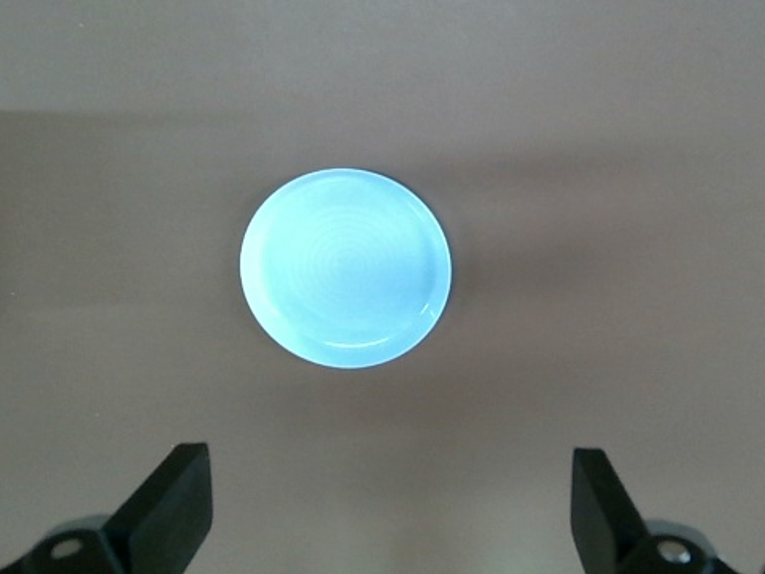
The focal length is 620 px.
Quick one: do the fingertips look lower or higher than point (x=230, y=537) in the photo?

The fingertips are higher in the photo.

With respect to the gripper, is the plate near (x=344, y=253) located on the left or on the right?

The plate near (x=344, y=253)? left.

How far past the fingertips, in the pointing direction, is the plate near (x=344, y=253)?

About 15.5 inches along the axis.

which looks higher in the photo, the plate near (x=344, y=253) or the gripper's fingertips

In the photo, the plate near (x=344, y=253) appears higher than the gripper's fingertips.

